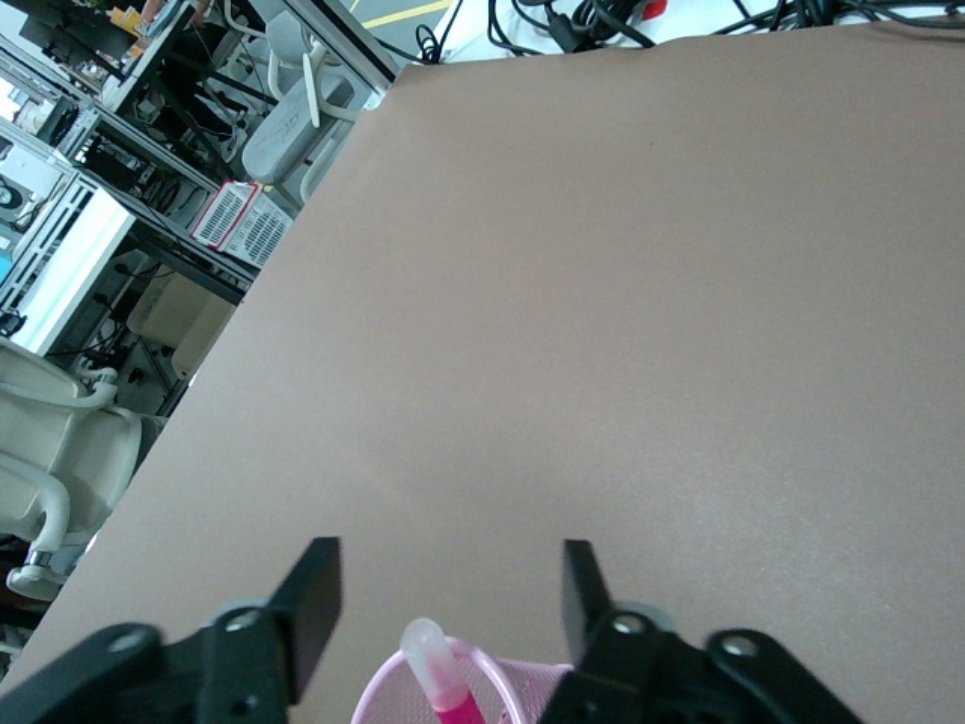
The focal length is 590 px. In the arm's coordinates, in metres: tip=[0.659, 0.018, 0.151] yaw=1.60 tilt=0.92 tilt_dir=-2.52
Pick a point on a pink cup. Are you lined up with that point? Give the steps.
Pink cup: at (529, 682)
Where the gripper would land if it went straight down: (666, 661)
Offset right in the picture ≈ -0.023 m
Offset up in the picture ≈ -0.013 m
Picture right, in the arm's axes = (cos(yaw), sin(yaw)) = (cos(1.60), sin(1.60)) = (-0.029, 1.000)
Picture up, in the arm's axes = (-sin(yaw), cos(yaw)) = (-1.000, -0.029)
Move = offset right × picture right + offset up × picture up = -0.023 × (-0.029, 1.000) + (-0.013) × (-1.000, -0.029) = (0.014, -0.023) m
Target = tip + move = (0.659, 0.018) + (0.014, -0.023) = (0.673, -0.005) m
Length of the move = √(0.014² + (-0.023)²) = 0.027 m
Lined up (within 0.02 m)? 0.027 ≥ 0.02, so no
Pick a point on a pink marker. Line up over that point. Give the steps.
Pink marker: at (438, 676)
Where the gripper would land if it went straight down: (666, 661)
Offset right in the picture ≈ -0.027 m
Offset up in the picture ≈ -0.016 m
Picture right, in the arm's axes = (cos(yaw), sin(yaw)) = (cos(1.60), sin(1.60)) = (-0.029, 1.000)
Picture up, in the arm's axes = (-sin(yaw), cos(yaw)) = (-1.000, -0.029)
Move = offset right × picture right + offset up × picture up = -0.027 × (-0.029, 1.000) + (-0.016) × (-1.000, -0.029) = (0.017, -0.027) m
Target = tip + move = (0.659, 0.018) + (0.017, -0.027) = (0.676, -0.009) m
Length of the move = √(0.017² + (-0.027)²) = 0.032 m
Lined up to begin with (within 0.02 m)? 0.032 ≥ 0.02, so no
